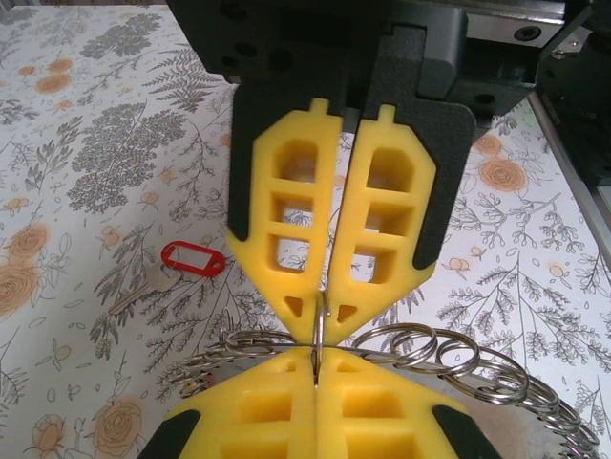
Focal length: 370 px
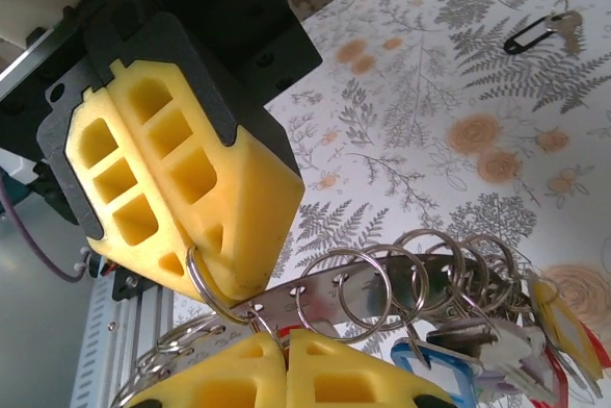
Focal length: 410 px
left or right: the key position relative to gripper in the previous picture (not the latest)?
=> left
